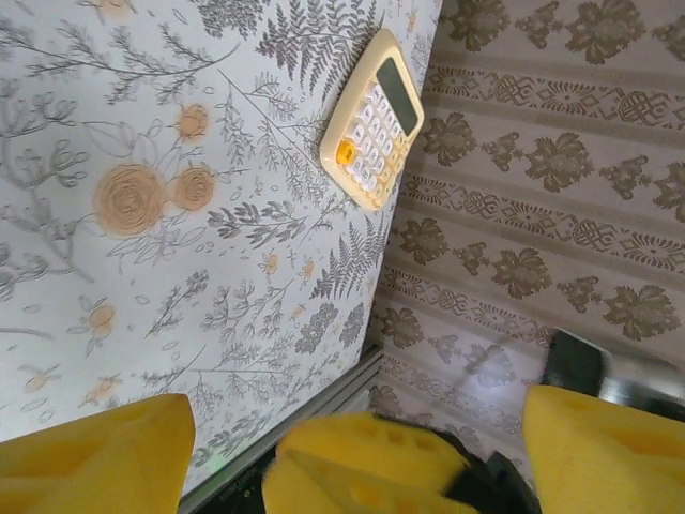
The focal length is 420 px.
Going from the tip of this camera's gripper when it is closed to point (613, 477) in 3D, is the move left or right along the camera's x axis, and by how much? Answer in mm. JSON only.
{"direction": "right", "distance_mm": 39}

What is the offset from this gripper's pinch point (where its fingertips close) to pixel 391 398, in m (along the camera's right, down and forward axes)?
(0.070, 0.192, 0.574)

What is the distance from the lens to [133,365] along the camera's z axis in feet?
0.838

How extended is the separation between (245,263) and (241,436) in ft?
0.588

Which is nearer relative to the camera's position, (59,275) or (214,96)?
(59,275)

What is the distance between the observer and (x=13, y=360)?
7.66 inches

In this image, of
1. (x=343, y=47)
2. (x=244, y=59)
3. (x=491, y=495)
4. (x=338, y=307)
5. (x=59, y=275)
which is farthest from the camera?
(x=338, y=307)

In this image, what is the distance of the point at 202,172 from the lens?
25.3cm

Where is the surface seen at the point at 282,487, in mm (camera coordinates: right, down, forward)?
(-18, 66, 119)

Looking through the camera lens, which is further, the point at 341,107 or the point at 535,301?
the point at 535,301

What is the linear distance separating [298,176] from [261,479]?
0.278 metres

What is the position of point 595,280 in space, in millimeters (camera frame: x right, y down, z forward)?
(292, 26, 484)

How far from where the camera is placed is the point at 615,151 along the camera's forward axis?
449 millimetres

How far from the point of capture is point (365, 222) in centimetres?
46.2

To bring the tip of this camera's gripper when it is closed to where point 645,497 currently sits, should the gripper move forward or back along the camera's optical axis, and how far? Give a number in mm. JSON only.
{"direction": "back", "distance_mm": 38}

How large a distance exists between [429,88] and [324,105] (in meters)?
0.265

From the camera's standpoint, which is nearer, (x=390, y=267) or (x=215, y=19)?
(x=215, y=19)

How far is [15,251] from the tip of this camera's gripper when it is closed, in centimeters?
17.5

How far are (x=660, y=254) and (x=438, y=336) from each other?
28.6 centimetres

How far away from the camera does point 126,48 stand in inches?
7.57

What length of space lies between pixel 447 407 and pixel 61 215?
0.566 meters

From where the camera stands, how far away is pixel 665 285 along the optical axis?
44.9 cm

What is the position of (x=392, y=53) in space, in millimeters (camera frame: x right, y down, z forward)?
(39, -173, 350)

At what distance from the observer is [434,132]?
55.1cm

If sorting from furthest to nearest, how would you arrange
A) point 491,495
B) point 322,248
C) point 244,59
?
point 322,248, point 244,59, point 491,495

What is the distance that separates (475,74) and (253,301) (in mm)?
391

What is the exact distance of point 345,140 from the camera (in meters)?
0.335
